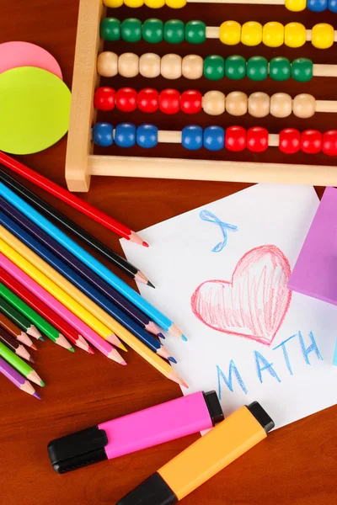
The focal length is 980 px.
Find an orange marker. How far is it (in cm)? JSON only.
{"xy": [203, 459], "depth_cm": 60.2}
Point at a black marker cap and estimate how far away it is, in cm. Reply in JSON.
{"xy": [77, 449], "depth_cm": 61.0}
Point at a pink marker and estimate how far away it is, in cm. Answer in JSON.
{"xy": [136, 432], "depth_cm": 61.5}
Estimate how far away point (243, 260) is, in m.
0.663
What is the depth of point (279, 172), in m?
0.664
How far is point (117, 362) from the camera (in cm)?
63.8
